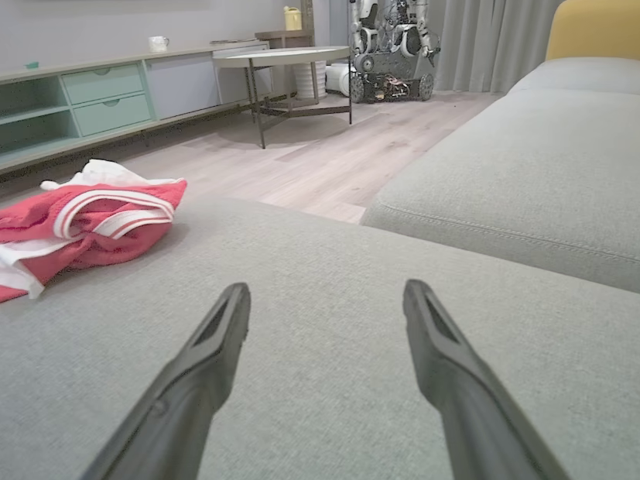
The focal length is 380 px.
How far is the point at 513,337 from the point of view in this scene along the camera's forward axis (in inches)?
10.62

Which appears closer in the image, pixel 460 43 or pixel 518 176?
pixel 518 176

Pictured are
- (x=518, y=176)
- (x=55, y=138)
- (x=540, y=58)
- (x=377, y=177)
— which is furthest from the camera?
(x=540, y=58)

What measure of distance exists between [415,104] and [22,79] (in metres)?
2.507

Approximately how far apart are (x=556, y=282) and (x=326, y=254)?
0.217 meters

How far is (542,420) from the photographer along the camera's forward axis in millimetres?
208

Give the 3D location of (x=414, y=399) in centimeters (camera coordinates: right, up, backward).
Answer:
(5.7, -9.7, -22.6)

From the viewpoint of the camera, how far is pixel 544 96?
1.148 meters

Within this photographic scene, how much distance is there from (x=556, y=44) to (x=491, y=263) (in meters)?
2.650

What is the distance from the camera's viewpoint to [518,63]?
3197 mm

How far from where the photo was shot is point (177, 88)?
90.60 inches

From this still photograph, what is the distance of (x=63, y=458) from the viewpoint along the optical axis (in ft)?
0.714

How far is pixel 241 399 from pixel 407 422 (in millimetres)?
104

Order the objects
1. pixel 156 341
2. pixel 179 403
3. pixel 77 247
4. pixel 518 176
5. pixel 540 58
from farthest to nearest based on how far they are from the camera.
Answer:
pixel 540 58
pixel 518 176
pixel 77 247
pixel 156 341
pixel 179 403

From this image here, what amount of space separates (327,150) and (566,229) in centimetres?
167.3

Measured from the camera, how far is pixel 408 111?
2.817 metres

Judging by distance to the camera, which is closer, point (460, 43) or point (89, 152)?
point (89, 152)

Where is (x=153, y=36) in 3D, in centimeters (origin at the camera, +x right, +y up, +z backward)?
(-105.9, 129.1, -247.3)

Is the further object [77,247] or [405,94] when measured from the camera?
[405,94]

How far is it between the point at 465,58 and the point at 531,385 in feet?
12.327

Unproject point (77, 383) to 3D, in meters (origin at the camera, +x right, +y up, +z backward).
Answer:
(-0.175, -0.104, -0.266)

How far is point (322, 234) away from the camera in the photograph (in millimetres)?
454

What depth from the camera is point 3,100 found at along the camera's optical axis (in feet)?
6.070
